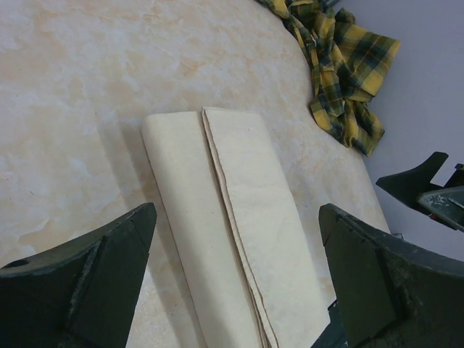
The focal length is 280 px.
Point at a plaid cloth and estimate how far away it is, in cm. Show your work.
Position in the image: (350, 58)
Opposite edges: (311, 78), (392, 39)
Apparent span = sqrt((392 - 311)**2 + (78 - 39)**2) = 90 px
True span ~ 21.6 cm
Distance = focal length * true span / apparent span = 280 * 21.6 / 90 = 67.2 cm
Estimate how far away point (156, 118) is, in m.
0.293
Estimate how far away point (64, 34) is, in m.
0.324
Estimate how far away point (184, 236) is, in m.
0.292
